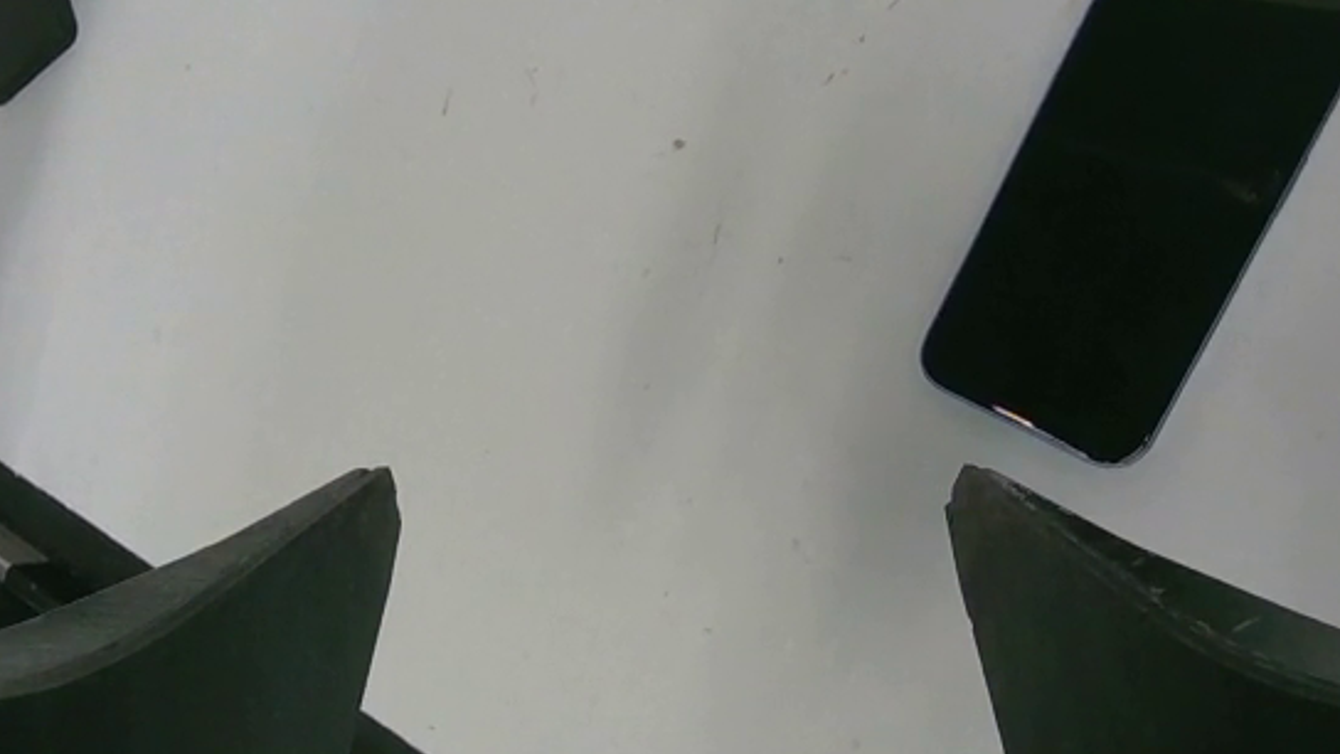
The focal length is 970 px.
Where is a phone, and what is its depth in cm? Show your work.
Location: (1213, 57)
Edges: (1032, 128), (1259, 241)
Size in pixels = sqrt((1259 - 1032)**2 + (241 - 128)**2) = 254 px
Actual size ~ 7.0 cm
Depth = focal length * actual size / size in pixels = 970 * 7.0 / 254 = 26.7 cm
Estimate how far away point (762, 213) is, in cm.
32.8
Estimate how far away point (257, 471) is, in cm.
41.1
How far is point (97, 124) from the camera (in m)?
0.469
